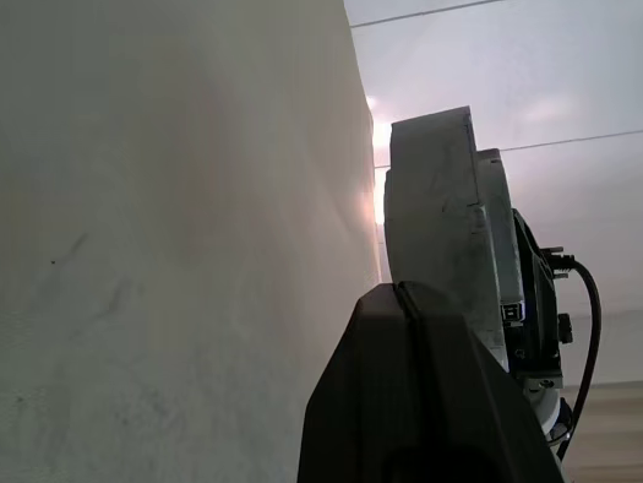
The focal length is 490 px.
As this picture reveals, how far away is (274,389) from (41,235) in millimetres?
206

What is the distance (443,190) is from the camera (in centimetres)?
11.6

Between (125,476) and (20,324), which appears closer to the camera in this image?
(20,324)

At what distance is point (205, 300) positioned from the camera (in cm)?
24.5

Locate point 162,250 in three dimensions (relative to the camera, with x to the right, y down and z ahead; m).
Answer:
(-0.069, 0.004, 0.212)

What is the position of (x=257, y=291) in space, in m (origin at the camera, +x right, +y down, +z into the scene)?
(-0.041, 0.032, 0.312)

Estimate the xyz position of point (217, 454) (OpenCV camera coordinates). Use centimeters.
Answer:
(-5.2, 10.6, 23.7)

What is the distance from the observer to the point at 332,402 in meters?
0.064

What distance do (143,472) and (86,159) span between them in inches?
4.67

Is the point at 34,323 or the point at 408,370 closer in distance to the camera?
the point at 408,370

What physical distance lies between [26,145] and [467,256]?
0.430 feet

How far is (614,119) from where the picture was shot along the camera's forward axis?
0.849 metres

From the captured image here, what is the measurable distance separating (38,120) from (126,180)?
0.045 metres

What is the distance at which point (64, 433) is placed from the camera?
0.149 meters

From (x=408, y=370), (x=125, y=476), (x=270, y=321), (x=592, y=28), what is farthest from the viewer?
(x=592, y=28)

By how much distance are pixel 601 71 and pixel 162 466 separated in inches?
35.92

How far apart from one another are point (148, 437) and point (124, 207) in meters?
0.091

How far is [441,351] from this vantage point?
0.066m

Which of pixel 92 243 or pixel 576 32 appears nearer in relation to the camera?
pixel 92 243

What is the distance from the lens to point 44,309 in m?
0.147

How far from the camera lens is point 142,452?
0.603 feet

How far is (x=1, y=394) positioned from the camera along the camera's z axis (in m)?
0.130

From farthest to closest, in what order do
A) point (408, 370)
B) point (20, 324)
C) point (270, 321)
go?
point (270, 321) → point (20, 324) → point (408, 370)
